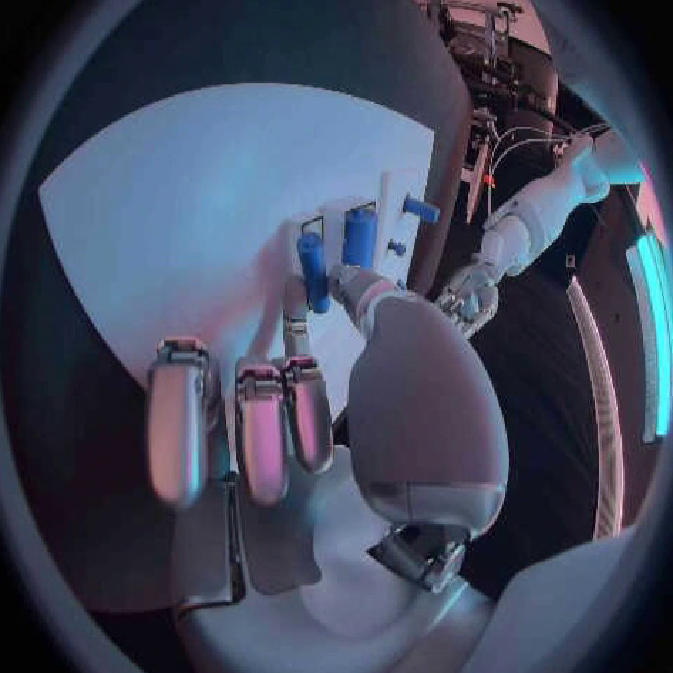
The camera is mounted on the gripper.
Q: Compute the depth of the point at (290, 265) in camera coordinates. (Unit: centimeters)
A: Around 13.2 cm
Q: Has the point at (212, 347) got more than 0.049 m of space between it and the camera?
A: Yes
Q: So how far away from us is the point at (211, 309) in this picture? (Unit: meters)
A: Around 0.097 m
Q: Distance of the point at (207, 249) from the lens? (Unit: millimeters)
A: Around 83 mm
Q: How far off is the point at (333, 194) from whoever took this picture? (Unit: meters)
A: Around 0.133 m
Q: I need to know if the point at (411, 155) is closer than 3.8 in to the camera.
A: No
